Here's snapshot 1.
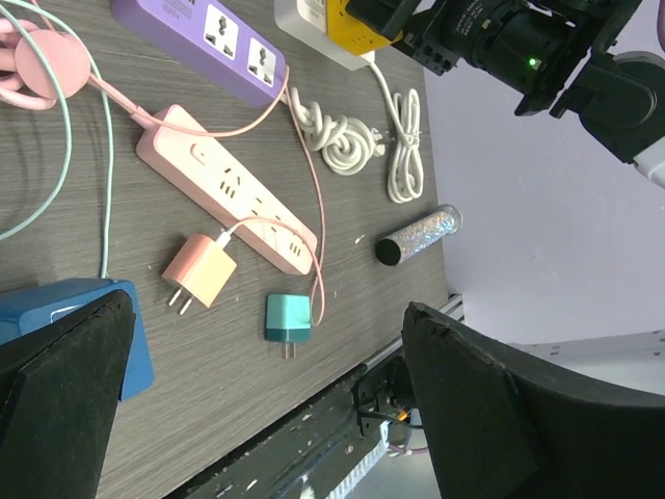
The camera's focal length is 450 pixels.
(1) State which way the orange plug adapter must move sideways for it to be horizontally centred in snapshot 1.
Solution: right
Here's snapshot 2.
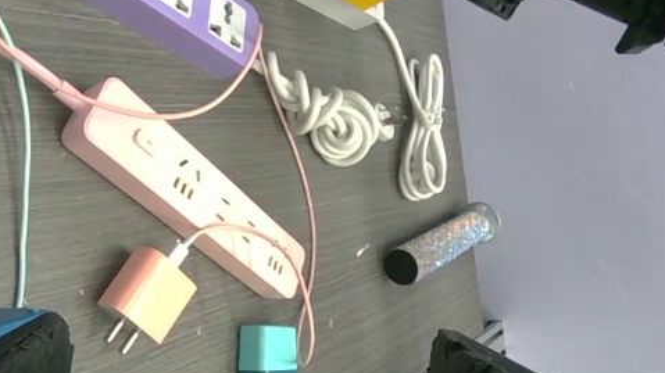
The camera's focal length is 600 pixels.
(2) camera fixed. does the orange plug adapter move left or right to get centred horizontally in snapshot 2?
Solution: right
